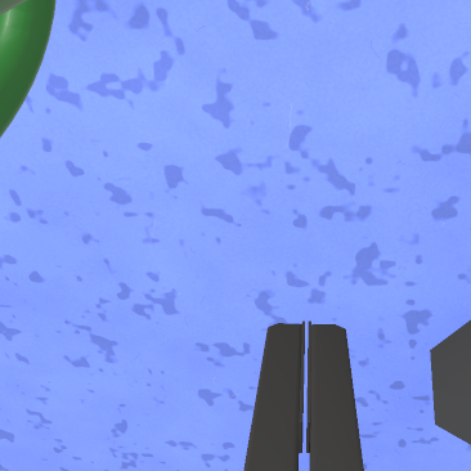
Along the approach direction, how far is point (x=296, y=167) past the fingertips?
about 4.8 centimeters
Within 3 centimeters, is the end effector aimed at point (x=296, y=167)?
yes
